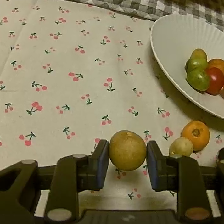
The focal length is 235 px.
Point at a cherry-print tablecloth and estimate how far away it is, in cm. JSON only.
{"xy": [21, 74], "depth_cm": 25.3}
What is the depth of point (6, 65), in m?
0.253
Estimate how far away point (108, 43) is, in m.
0.329
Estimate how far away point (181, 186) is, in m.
0.082
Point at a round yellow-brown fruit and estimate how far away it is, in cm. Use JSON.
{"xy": [127, 154], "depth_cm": 14.4}
